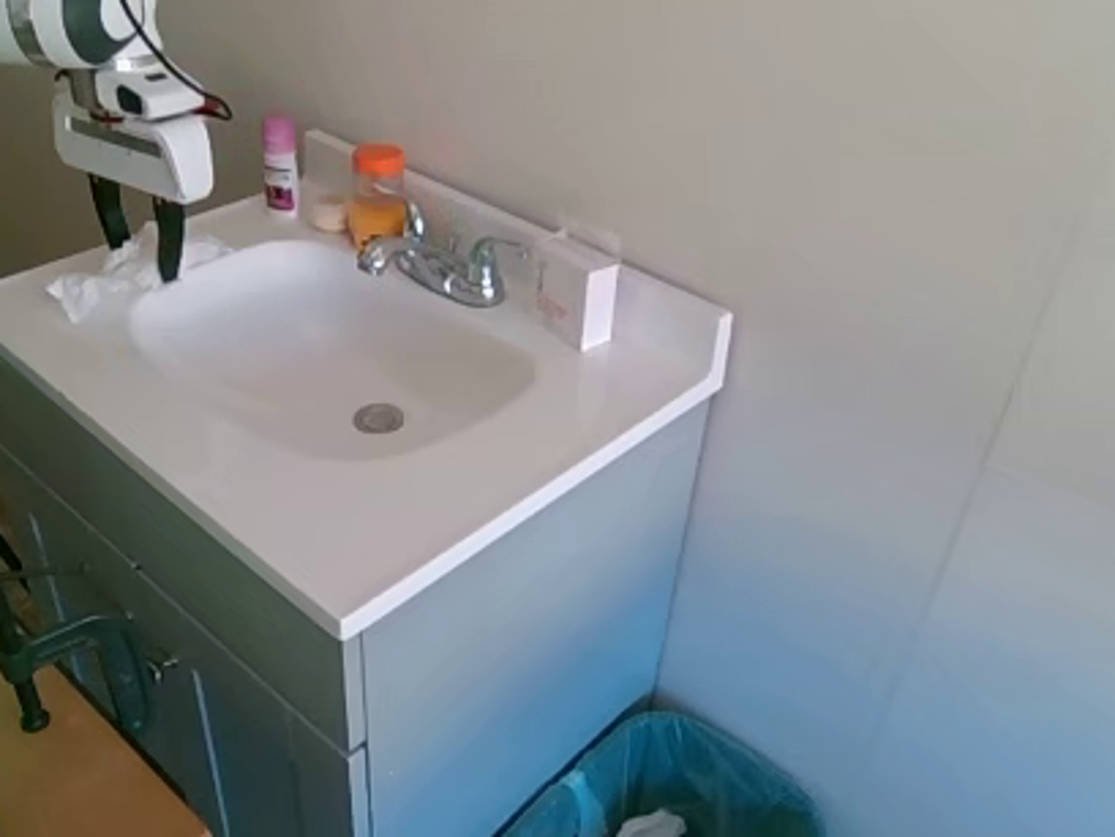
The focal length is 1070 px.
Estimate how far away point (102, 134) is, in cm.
103.1
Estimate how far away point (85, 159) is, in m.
1.06
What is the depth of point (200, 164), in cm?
99.2
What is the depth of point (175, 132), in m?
0.97
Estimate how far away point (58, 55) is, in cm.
87.3
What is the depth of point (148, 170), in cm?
100.3
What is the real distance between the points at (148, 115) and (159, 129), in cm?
1.5
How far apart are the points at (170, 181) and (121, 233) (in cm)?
15.5
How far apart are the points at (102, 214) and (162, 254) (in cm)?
9.4
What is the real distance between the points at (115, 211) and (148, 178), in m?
0.11
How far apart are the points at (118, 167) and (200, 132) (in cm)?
10.4
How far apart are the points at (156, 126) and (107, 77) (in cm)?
6.1
